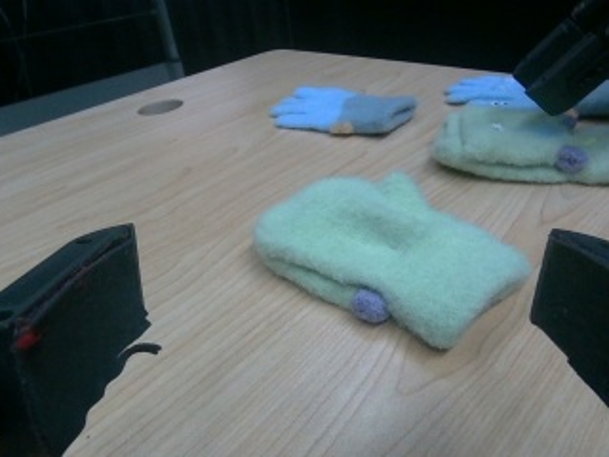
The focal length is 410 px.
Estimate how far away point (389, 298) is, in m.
0.162
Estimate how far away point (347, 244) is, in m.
0.183
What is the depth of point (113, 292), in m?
0.084
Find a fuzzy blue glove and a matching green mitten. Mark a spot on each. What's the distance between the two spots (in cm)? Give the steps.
Fuzzy blue glove: at (339, 111), depth ≈ 34.7 cm
Matching green mitten: at (381, 254), depth ≈ 17.7 cm
Offset across the image ≈ 10.9 cm
Depth offset = 34.7 - 17.7 = 17.0 cm
Total distance = sqrt(offset across the image^2 + depth offset^2) = sqrt(10.9^2 + 17.0^2) = 20.2 cm
